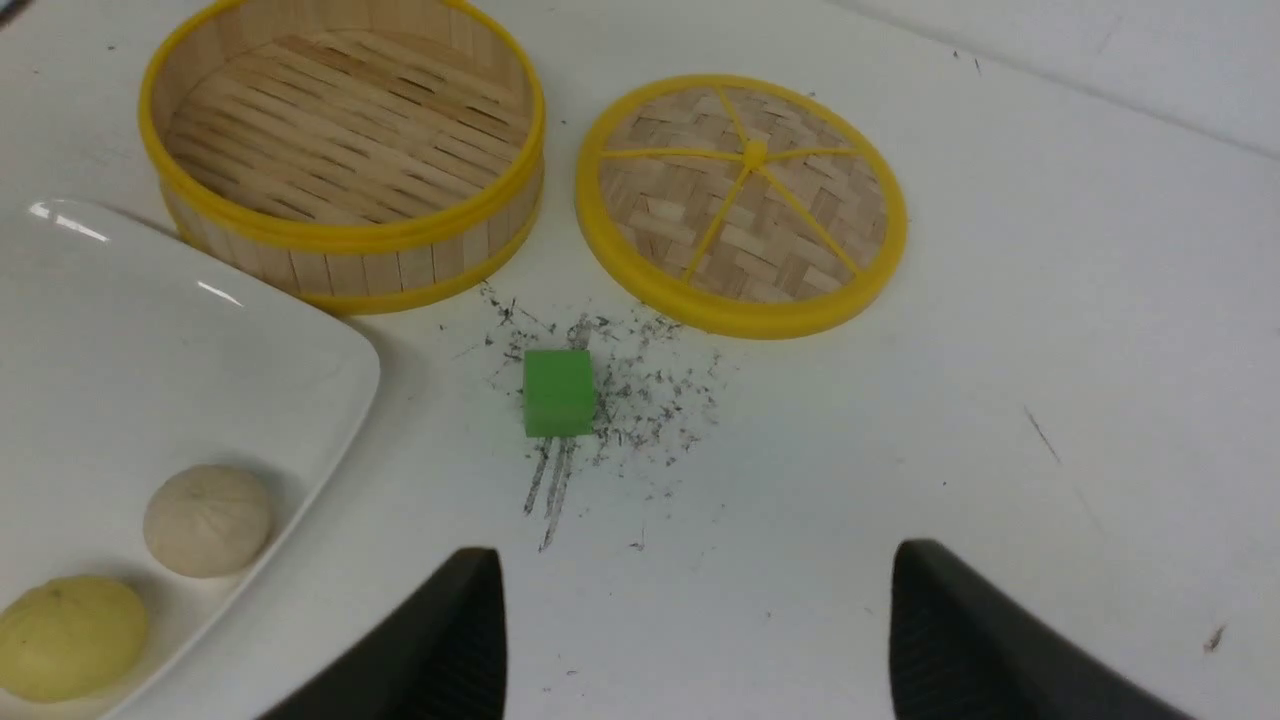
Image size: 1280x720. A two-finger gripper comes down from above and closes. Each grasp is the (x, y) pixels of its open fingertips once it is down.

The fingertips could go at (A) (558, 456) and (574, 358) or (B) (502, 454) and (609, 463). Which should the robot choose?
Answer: A

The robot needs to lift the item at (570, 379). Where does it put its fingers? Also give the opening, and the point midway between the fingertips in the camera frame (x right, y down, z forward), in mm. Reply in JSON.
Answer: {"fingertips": [[503, 403], [608, 405]], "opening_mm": 56, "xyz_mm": [-56, 16, 490]}

